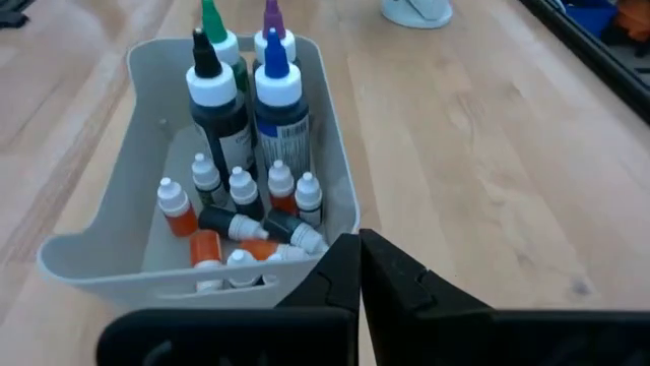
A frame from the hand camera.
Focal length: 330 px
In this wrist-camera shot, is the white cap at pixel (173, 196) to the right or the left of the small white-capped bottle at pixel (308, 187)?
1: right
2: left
2
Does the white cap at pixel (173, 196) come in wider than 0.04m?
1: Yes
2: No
2
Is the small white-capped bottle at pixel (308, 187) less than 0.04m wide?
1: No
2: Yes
2
